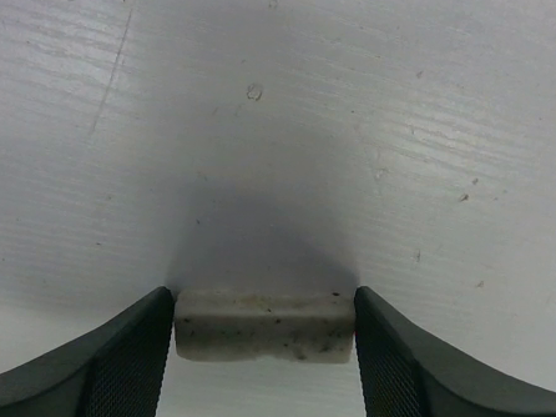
Q1. For a two-finger grasp, how wide is the speckled grey eraser? [cm] Digits only.
A1. 1.8

Q2. Longest visible extent of the speckled grey eraser? [cm] Digits only.
A2. 5.2

Q3. Figure out whether the white table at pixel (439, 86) or the speckled grey eraser is nearer the camera.
A3. white table

